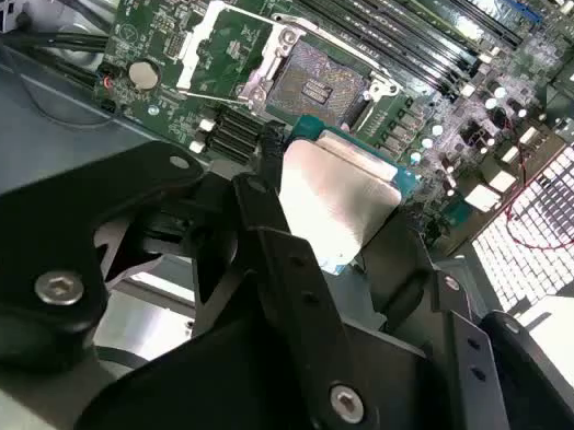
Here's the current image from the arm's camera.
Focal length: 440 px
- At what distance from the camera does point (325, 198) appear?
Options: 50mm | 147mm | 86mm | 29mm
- 147mm
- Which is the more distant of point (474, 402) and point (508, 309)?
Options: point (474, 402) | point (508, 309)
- point (508, 309)
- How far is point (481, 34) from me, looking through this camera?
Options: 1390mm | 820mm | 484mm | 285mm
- 285mm
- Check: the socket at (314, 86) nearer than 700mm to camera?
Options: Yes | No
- Yes
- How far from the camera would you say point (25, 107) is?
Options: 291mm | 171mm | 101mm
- 291mm
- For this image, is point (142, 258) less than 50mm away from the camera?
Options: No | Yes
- No
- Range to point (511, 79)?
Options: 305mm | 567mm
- 305mm
